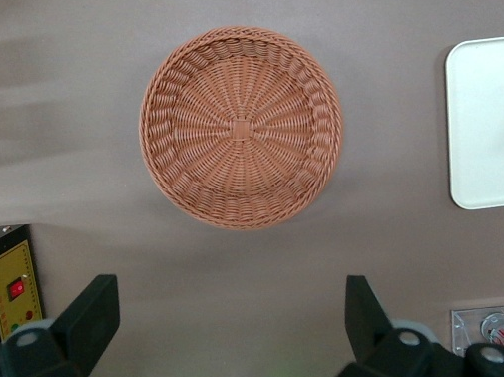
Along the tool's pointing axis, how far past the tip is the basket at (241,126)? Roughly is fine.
The basket at (241,126) is 0.44 m ahead.

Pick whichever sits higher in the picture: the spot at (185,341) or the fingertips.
The fingertips are higher in the picture.

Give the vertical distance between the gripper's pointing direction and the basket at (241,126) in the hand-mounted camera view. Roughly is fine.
Approximately 0.03 m up.

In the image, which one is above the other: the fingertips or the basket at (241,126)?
In the image, the basket at (241,126) is above the fingertips.

